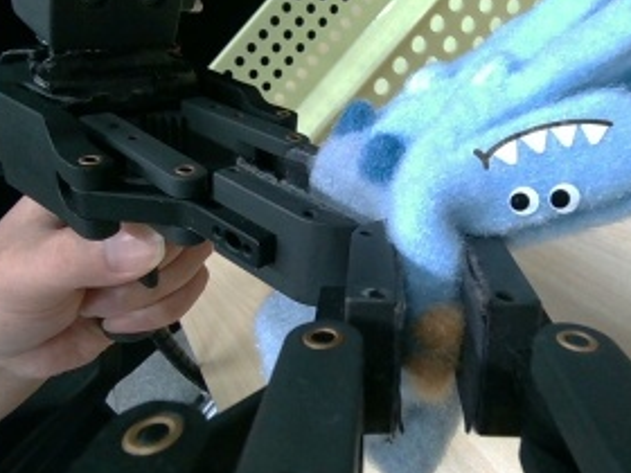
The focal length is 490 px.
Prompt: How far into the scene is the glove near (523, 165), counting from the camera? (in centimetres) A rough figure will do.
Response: 8 centimetres.

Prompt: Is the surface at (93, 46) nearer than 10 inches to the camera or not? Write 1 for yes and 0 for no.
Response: 1

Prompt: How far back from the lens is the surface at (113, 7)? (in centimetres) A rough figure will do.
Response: 16 centimetres.

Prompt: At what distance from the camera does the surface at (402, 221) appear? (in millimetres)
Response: 90 millimetres.

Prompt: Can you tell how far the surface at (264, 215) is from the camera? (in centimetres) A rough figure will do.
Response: 12 centimetres.

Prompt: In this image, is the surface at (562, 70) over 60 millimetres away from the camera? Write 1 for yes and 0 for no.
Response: 1

